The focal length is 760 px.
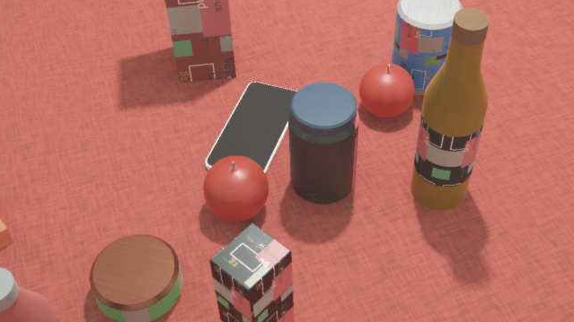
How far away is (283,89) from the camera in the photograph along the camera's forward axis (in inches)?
36.12

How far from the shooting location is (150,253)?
28.97 inches

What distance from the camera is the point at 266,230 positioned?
2.602 feet

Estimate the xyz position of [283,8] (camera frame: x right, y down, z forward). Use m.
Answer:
(-0.005, -0.207, 1.032)

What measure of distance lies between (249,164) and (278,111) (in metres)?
0.137

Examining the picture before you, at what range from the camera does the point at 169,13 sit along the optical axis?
33.83 inches

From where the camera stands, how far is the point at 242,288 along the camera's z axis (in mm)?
524

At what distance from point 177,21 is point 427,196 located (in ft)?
1.124

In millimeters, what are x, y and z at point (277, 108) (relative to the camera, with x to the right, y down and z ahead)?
(-12, -61, 896)

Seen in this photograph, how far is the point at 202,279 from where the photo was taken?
29.77 inches

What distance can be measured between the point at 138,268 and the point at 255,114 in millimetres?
251

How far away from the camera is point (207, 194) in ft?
2.532

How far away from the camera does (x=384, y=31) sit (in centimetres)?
99.5

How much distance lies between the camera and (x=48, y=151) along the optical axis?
873mm

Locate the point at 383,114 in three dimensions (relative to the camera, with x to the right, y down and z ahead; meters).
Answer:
(0.110, -0.053, 0.869)

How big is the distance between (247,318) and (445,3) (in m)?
0.467
